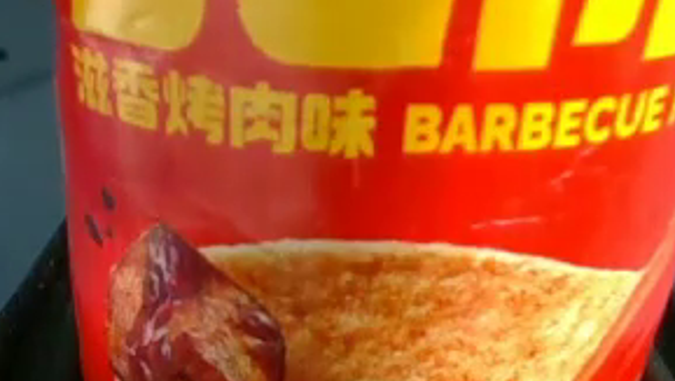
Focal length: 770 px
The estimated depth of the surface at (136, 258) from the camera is 7.0 centimeters.
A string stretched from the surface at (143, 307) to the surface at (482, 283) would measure 3.1 centimeters.
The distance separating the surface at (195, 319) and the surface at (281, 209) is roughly 1.4 centimeters.
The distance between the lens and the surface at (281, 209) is 6.2 centimeters.
